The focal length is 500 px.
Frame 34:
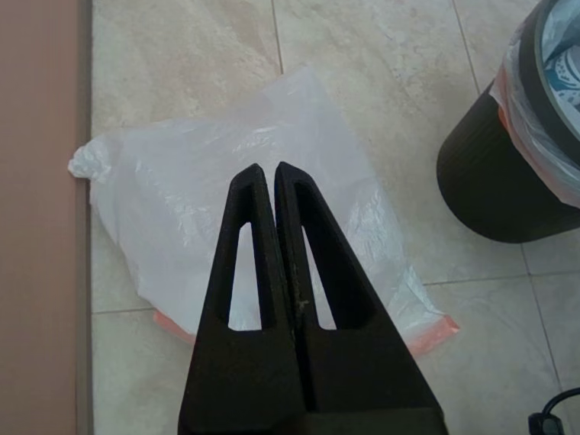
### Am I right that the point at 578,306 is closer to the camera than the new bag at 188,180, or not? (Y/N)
N.

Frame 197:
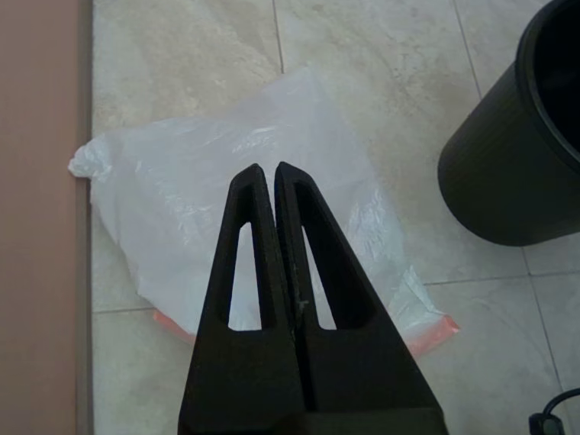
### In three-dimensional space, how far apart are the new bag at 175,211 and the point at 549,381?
Approx. 21.4 inches.

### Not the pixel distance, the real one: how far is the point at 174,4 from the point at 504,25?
Approx. 22.2 inches.

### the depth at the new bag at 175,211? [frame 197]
Approx. 20.9 inches.

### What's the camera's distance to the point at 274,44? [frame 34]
Approx. 32.1 inches.

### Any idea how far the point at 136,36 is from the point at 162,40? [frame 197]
Approx. 1.7 inches.

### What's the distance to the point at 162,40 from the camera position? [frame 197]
Approx. 30.8 inches.

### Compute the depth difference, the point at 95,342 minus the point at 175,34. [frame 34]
Approx. -6.1 inches.

